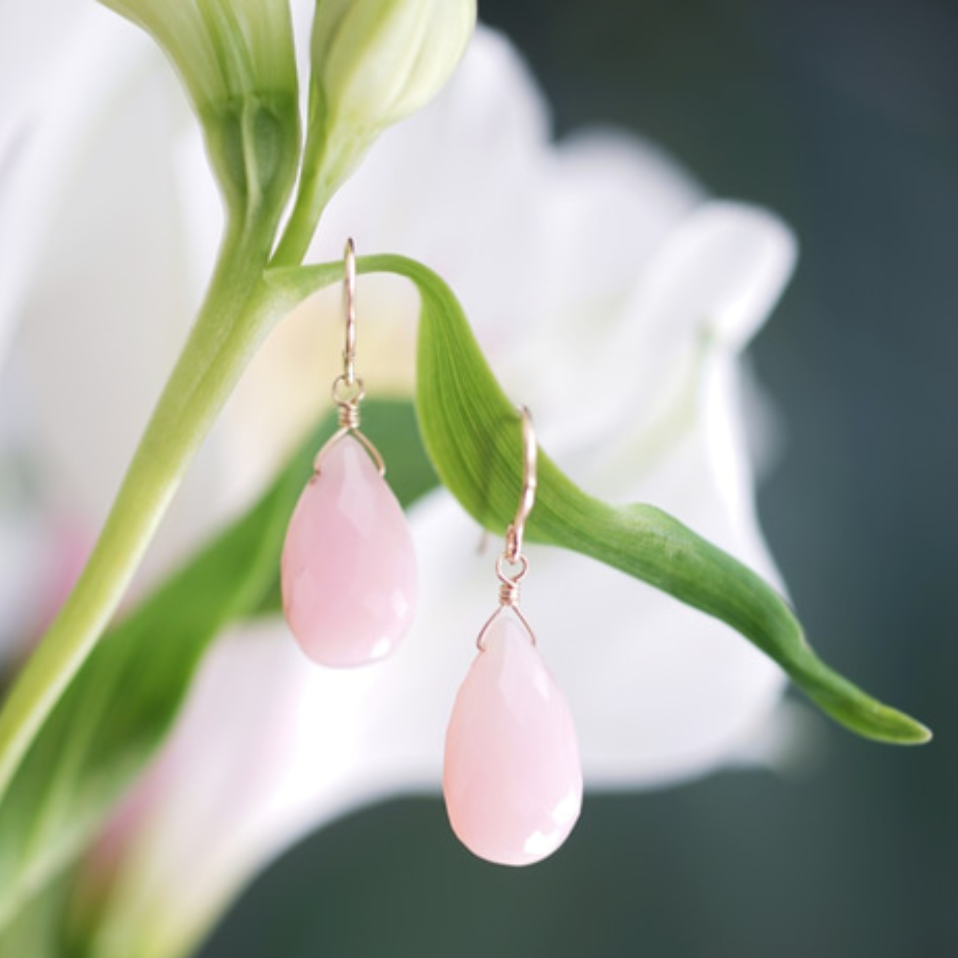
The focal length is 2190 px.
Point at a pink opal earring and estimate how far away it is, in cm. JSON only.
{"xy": [513, 724], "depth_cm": 15.1}
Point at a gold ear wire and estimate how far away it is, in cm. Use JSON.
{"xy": [515, 536], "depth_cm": 15.1}
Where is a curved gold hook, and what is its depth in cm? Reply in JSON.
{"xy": [527, 488], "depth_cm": 14.9}
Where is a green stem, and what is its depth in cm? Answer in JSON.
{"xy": [110, 558], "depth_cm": 14.7}
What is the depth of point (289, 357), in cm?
20.8
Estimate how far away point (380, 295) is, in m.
0.22
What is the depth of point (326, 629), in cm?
15.3
